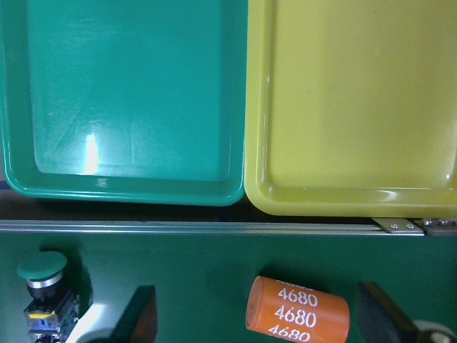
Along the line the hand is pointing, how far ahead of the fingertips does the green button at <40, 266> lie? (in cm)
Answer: About 12.7cm along the axis.
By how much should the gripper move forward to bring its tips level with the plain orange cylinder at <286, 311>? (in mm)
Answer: Approx. 116mm.
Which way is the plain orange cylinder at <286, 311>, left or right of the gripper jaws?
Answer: I'm going with right.
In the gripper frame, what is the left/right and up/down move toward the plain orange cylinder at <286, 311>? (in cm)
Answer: It's 3.6cm right and 7.4cm down in the gripper's frame.
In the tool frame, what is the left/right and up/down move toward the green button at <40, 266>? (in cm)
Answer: Aligning the claw with the green button at <40, 266> in the gripper frame takes 17.9cm left and 4.0cm down.
